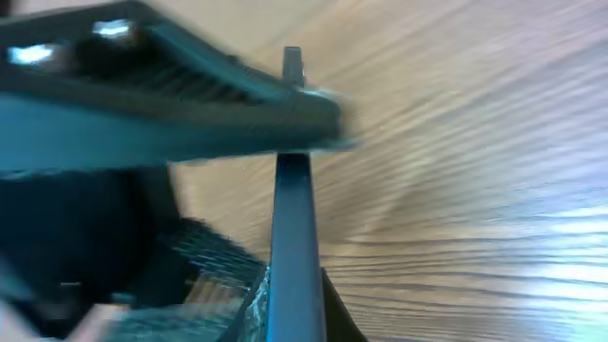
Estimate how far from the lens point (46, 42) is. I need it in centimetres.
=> 6.2 centimetres
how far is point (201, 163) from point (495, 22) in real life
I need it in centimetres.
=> 45.0 centimetres
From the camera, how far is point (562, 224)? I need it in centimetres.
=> 17.5 centimetres
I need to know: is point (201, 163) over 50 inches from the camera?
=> No
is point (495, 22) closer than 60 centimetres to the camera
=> Yes
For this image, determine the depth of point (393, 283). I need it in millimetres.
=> 225 millimetres
